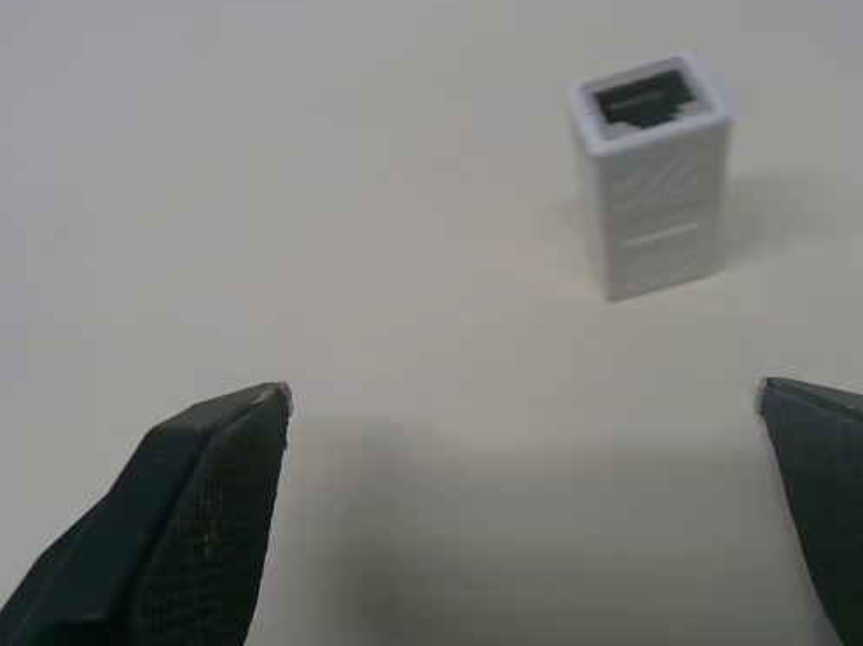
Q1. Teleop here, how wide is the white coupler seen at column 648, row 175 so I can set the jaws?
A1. 2.0 centimeters.

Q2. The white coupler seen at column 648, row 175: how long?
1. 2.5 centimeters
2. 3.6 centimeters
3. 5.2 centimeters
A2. 2.

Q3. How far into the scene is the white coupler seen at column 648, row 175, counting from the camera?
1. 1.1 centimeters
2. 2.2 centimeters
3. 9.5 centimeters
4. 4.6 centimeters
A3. 3.

